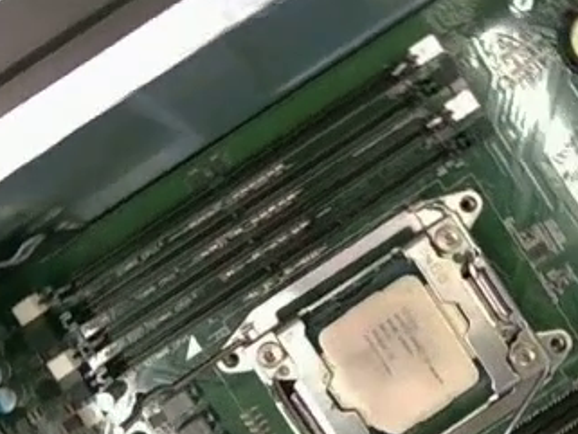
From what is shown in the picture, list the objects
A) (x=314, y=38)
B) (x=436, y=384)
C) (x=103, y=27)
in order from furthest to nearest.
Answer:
(x=436, y=384) → (x=314, y=38) → (x=103, y=27)

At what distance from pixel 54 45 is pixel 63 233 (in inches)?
6.35

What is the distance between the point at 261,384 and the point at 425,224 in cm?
7.7

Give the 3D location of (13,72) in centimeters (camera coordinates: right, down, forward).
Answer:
(-3.4, -1.8, 8.8)

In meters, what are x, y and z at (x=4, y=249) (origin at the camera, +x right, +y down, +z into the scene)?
(-0.084, 0.010, 0.213)

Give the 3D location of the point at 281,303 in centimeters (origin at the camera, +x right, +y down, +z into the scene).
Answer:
(-0.2, 2.9, 23.9)

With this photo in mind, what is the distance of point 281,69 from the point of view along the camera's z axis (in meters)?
0.203

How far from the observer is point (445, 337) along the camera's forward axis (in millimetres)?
232

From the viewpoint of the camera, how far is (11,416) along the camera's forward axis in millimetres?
243

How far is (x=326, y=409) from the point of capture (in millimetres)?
235

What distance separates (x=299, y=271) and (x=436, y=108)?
70 millimetres

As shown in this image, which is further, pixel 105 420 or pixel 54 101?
pixel 105 420

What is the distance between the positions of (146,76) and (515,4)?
0.600ft

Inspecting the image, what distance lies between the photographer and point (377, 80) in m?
0.234

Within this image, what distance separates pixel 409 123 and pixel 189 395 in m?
0.115

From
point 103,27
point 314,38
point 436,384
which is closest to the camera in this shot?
point 103,27

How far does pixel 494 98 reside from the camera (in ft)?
0.782

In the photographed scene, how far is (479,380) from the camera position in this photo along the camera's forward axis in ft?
0.771

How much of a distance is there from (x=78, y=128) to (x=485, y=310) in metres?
0.176

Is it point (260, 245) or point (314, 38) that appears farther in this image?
point (260, 245)

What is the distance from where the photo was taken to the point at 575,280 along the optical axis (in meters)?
0.239

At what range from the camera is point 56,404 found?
9.57 inches

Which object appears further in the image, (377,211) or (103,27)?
(377,211)
